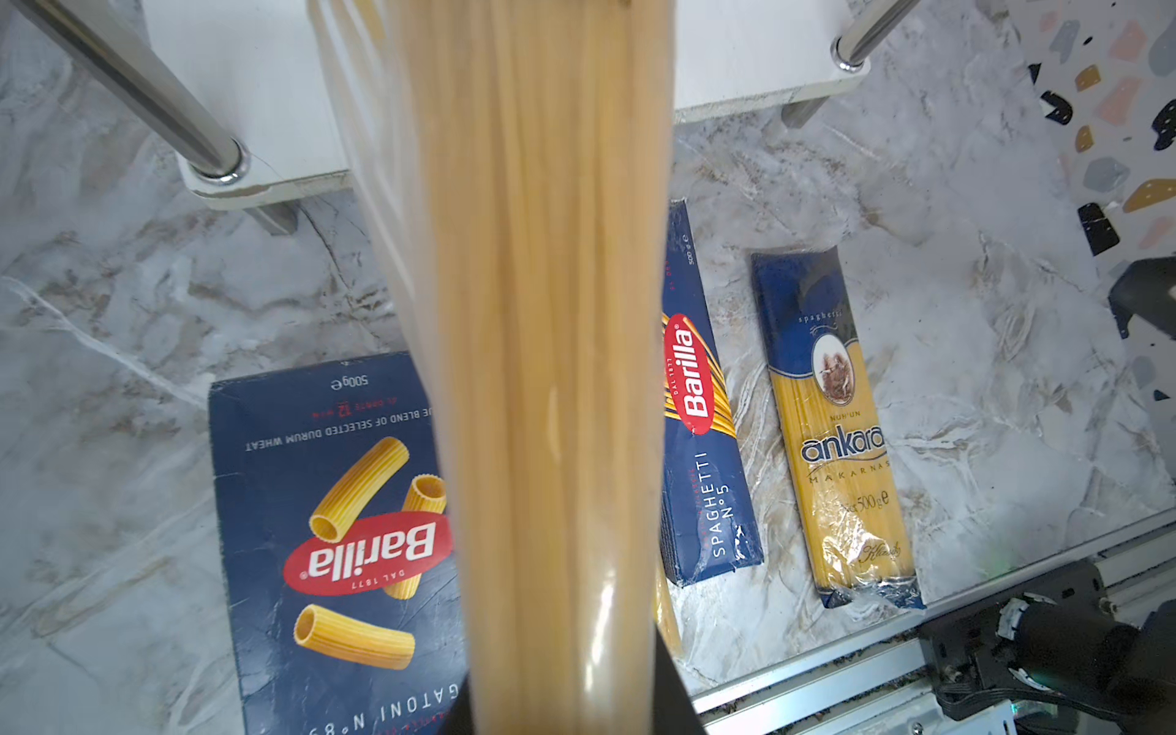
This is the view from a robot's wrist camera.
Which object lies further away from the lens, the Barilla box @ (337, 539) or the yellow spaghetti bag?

The yellow spaghetti bag

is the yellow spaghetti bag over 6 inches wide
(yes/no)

No

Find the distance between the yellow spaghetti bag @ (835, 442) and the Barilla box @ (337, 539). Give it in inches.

14 inches

